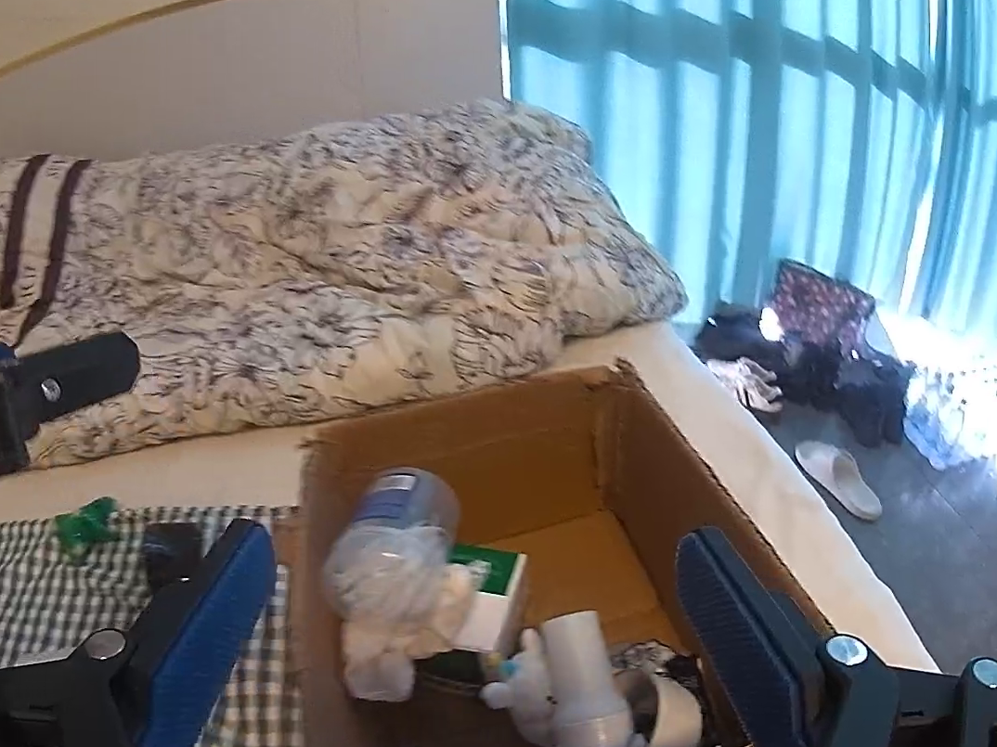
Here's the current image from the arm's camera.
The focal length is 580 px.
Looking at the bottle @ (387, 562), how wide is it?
5.6 cm or so.

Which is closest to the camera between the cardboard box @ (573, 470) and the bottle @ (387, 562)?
The bottle sits closer.

